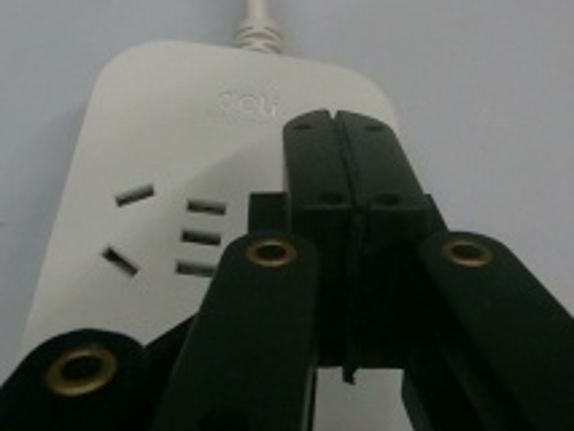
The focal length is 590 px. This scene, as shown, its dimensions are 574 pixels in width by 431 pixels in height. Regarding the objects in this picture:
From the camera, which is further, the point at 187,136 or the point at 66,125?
the point at 66,125

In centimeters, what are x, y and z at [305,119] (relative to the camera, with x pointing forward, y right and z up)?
(11.7, 0.4, 1.9)

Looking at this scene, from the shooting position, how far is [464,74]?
7.02 inches

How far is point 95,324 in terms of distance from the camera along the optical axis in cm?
10.9

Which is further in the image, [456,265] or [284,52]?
[284,52]

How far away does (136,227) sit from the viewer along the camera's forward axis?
0.116m

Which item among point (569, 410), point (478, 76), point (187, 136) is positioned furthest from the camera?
point (478, 76)

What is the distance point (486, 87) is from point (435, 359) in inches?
4.96

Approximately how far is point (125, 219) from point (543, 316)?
8.0 centimetres

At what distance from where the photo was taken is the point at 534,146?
6.73 inches

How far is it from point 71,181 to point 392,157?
0.065 meters

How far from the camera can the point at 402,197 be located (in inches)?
3.33

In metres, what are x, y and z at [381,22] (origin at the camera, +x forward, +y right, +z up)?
(0.182, 0.030, 0.061)

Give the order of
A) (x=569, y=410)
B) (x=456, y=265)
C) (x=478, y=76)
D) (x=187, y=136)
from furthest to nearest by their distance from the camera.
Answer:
(x=478, y=76), (x=187, y=136), (x=456, y=265), (x=569, y=410)

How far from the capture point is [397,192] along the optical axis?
86 mm

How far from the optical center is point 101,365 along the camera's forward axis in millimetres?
64

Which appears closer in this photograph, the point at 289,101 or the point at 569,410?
the point at 569,410

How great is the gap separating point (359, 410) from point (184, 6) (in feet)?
0.428

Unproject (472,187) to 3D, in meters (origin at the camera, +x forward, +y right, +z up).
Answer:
(0.163, 0.052, 0.008)

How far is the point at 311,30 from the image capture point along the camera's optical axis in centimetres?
17.7

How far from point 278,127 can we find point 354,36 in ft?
0.217

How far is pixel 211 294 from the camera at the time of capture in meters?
0.070

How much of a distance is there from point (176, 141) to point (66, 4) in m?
0.076
